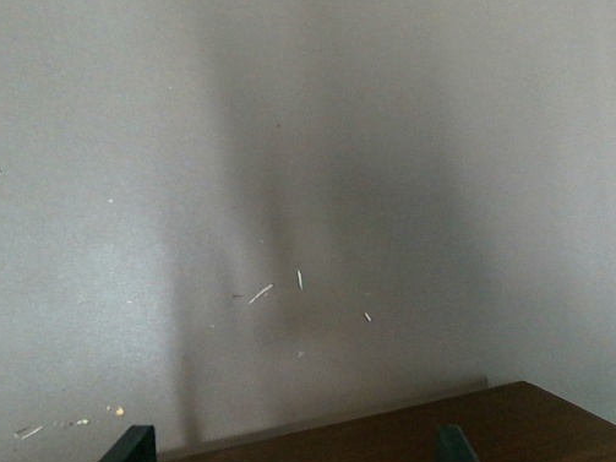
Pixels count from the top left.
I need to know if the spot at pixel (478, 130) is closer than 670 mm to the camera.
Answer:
Yes.
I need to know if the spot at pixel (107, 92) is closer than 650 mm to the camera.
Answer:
Yes.
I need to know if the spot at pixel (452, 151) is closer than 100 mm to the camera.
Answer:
No.
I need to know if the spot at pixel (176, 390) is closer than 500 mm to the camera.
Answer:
Yes.
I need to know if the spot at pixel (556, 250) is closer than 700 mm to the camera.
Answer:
Yes.
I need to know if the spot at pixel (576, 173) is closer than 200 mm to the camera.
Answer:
No.
